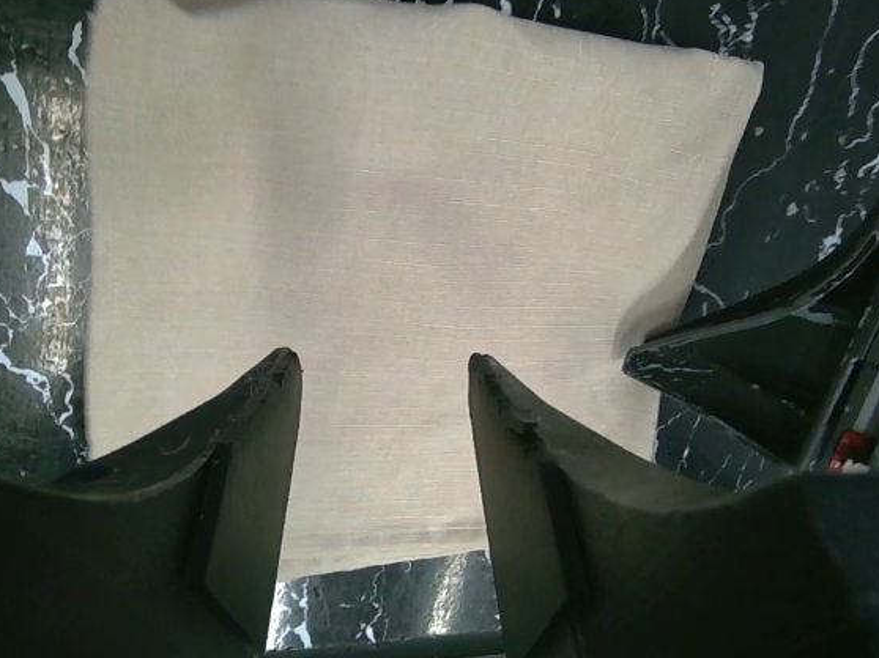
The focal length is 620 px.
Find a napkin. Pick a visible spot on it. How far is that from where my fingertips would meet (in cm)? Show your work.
Where the fingertips would meet: pixel (388, 365), depth ≈ 14.9 cm
Napkin: pixel (410, 186), depth ≈ 24.3 cm
Forward = object depth − fingertip depth = 24.3 − 14.9 = 9.4 cm
Right of the fingertips ≈ 0.8 cm
Down from the fingertips ≈ -5.9 cm
Straight-line distance = √(forward² + right² + down²) = √(9.4² + 0.8² + (-5.9)²) = 11.1 cm
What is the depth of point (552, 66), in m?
0.24
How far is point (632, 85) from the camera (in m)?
0.25
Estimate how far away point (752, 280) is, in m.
0.31
